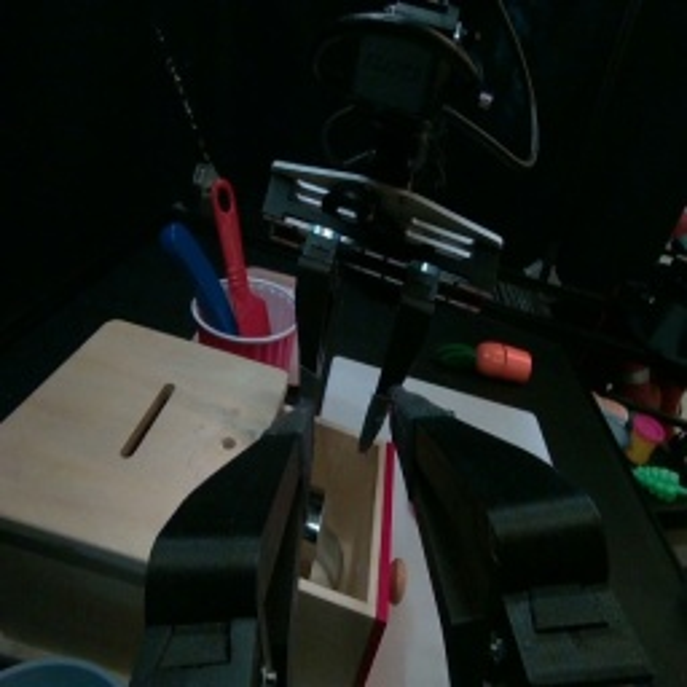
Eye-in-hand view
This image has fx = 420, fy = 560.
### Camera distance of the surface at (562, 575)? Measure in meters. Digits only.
0.066

